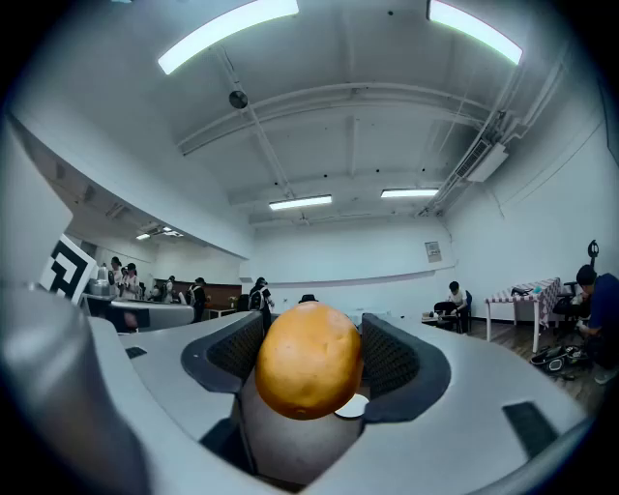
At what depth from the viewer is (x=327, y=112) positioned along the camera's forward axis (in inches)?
66.45

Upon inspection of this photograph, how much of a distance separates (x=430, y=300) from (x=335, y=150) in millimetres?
4327

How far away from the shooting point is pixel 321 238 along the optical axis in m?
4.199

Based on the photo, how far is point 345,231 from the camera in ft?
13.548

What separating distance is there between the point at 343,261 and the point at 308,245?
3.658ft

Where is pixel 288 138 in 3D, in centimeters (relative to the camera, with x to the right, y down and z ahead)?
(-37.0, -175.7, 220.4)

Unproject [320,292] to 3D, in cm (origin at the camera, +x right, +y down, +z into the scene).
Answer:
(27.6, 137.2, 380.8)

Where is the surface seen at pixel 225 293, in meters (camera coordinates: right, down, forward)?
(-2.727, 1.684, 4.220)

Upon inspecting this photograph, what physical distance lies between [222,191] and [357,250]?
12.337ft

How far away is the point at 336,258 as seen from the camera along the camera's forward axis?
395.4cm

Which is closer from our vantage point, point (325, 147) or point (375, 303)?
point (325, 147)

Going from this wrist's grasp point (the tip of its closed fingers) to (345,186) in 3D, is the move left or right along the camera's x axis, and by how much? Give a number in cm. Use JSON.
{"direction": "right", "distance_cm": 82.3}

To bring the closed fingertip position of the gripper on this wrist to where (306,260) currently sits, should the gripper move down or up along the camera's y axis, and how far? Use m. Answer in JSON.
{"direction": "down", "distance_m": 0.487}

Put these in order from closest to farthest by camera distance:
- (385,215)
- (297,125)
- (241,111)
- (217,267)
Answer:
(241,111) < (297,125) < (385,215) < (217,267)

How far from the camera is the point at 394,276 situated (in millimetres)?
3546

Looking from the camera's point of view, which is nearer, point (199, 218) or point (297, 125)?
point (297, 125)

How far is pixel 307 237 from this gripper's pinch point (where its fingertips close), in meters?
4.192

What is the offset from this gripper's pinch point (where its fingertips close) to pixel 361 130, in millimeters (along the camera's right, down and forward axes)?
(852, -1905, 1921)

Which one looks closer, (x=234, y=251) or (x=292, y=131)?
(x=292, y=131)

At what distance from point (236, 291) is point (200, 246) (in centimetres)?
258.5

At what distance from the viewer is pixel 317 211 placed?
403.4 cm

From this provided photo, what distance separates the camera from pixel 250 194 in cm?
341.3

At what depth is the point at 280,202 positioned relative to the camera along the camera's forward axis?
2864 mm

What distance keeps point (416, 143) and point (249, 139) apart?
3.044m

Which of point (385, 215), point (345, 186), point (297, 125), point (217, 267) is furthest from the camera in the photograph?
point (217, 267)

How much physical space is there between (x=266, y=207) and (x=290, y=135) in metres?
2.116

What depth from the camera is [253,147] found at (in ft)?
7.541
